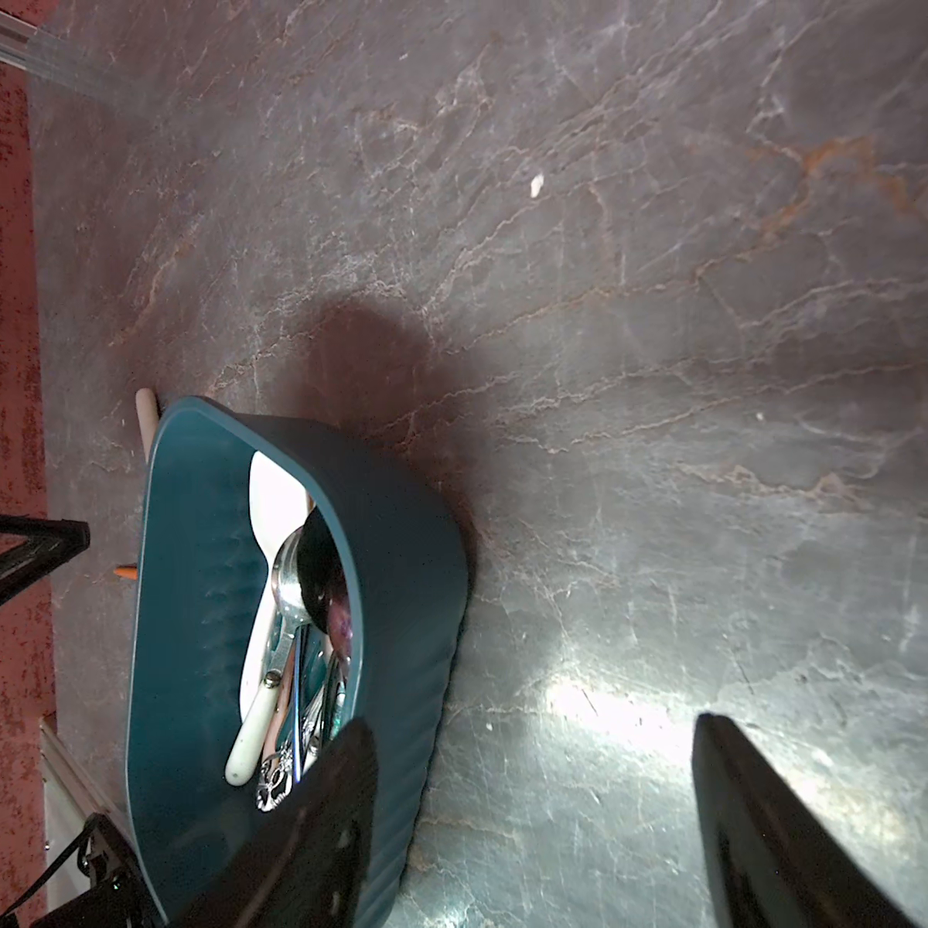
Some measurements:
Which side would I find the teal box at <396, 562> on relative to my fingers, left or right?
(A) left
(B) right
-> A
How deep is the teal box at <396, 562> relative to the fingertips, in the gripper's pointing direction?
(A) 78 millimeters
(B) 48 millimeters
(C) 125 millimeters
(D) 201 millimeters
-> A
